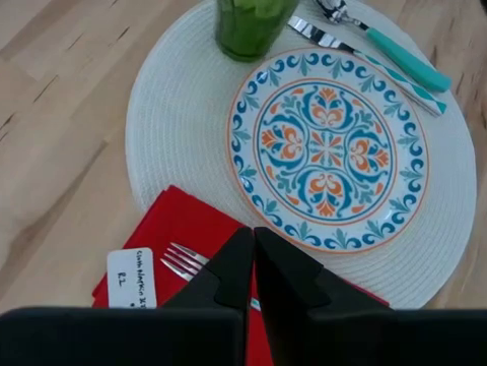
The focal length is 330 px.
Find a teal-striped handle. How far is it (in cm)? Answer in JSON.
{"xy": [436, 81], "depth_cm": 35.8}
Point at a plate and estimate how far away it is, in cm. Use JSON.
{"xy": [328, 153], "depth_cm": 32.1}
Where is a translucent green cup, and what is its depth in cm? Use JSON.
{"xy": [252, 19], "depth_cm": 28.3}
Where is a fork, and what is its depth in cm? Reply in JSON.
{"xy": [184, 260], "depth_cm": 26.8}
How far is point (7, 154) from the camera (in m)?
0.275
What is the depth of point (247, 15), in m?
0.281
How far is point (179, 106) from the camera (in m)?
0.310
